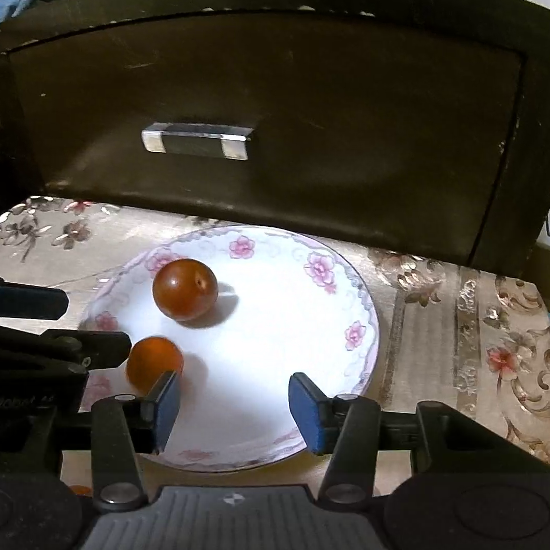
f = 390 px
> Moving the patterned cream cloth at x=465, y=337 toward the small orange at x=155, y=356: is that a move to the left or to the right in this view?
left
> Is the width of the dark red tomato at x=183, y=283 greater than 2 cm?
yes
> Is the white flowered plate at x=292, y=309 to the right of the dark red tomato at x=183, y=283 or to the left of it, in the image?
right
